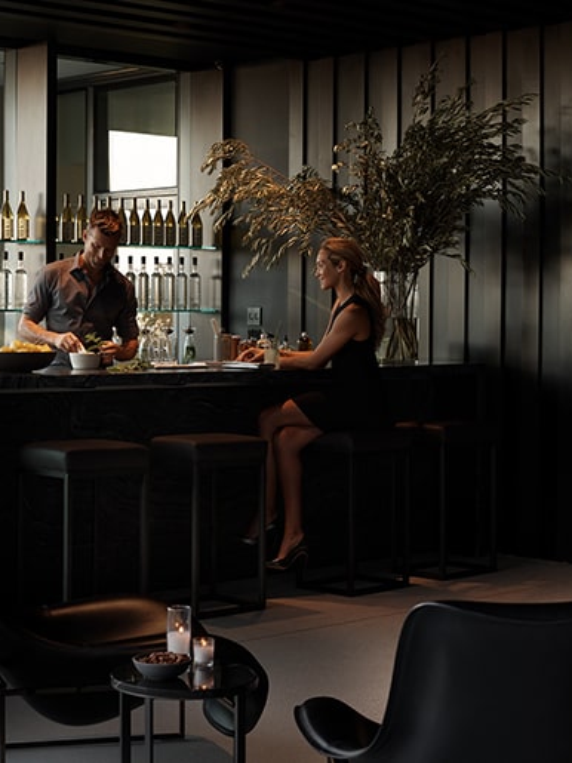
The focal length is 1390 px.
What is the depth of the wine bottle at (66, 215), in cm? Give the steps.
Opposite edges: (66, 193), (66, 243)
Physical size ≈ 32.2 cm
Size in the image = 243 − 193 = 50 px
Depth = focal length × physical size ÷ size in the image = 1390 × 32.2 ÷ 50 = 895.2 cm
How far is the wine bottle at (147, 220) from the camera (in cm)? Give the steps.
Opposite edges: (147, 199), (147, 246)
Physical size ≈ 31.2 cm
Size in the image = 246 − 199 = 47 px
Depth = focal length × physical size ÷ size in the image = 1390 × 31.2 ÷ 47 = 922.7 cm
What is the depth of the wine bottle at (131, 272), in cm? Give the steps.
Opposite edges: (128, 255), (134, 289)
Physical size ≈ 22.8 cm
Size in the image = √((134 − 128)² + (289 − 255)²) = 35 px
Depth = focal length × physical size ÷ size in the image = 1390 × 22.8 ÷ 35 = 905.5 cm
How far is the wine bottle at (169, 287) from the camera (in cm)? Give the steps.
Opposite edges: (168, 256), (169, 311)
Physical size ≈ 37.0 cm
Size in the image = √((169 − 168)² + (311 − 256)²) = 55 px
Depth = focal length × physical size ÷ size in the image = 1390 × 37.0 ÷ 55 = 935.1 cm
